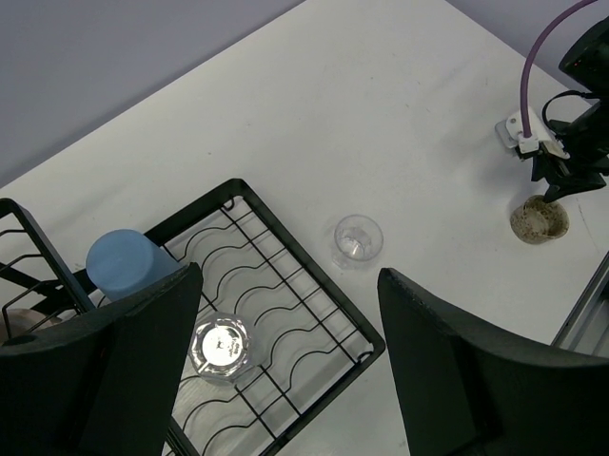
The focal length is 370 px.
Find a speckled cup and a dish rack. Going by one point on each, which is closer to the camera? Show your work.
Speckled cup: pixel (538, 222), depth ≈ 58.5 cm
Dish rack: pixel (320, 342), depth ≈ 47.5 cm
Comparison: 47.5 < 58.5
Closer: dish rack
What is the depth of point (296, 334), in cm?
47.4
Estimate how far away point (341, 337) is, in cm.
48.2
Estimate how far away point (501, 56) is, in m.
0.728
